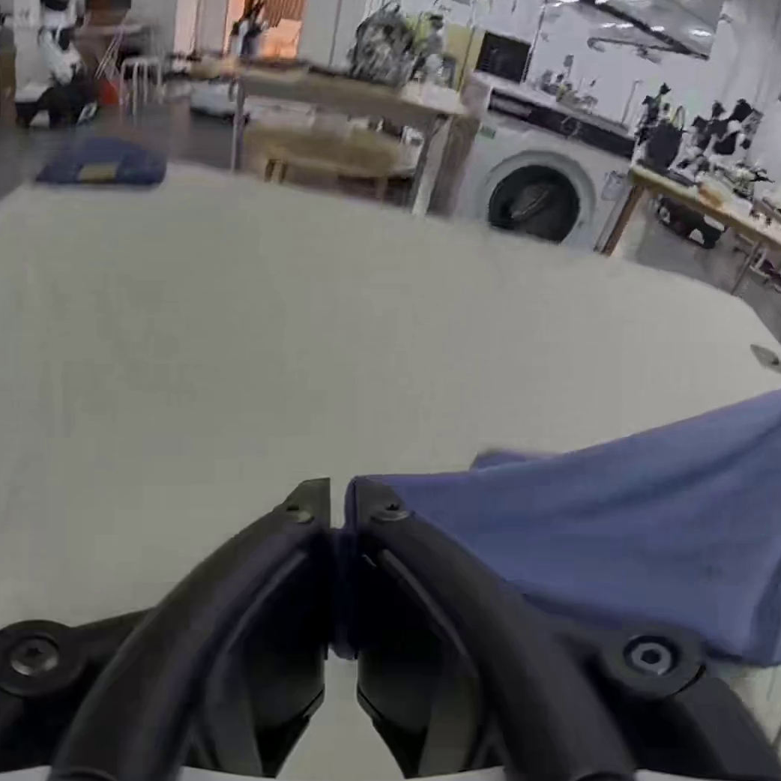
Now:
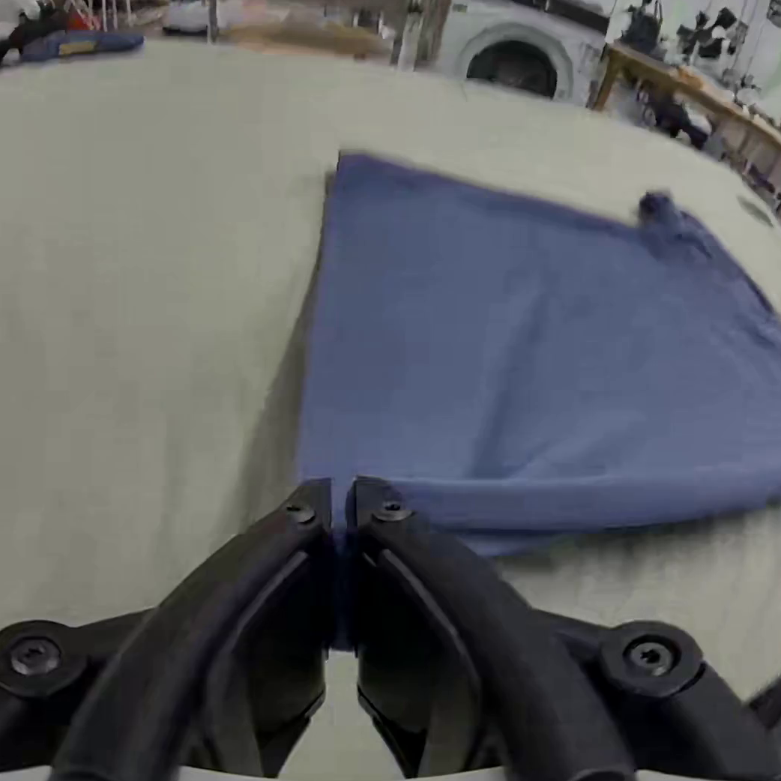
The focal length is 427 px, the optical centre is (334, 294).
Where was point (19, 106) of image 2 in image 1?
[35, 251]
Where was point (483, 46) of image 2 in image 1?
[508, 171]
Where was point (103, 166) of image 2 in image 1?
[121, 373]
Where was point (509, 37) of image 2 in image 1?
[534, 163]
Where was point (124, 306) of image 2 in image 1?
[152, 570]
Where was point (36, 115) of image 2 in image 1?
[51, 271]
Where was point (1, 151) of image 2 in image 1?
[15, 322]
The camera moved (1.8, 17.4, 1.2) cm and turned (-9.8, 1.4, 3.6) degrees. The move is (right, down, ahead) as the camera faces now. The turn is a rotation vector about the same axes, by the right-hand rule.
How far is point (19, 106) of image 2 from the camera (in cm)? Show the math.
Same point in image 1: (35, 251)
Lens distortion: too large to triangulate
Depth ≈ 52.6 cm
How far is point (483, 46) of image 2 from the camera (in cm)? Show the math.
Same point in image 1: (508, 171)
Lens distortion: too large to triangulate
Depth ≈ 126.4 cm
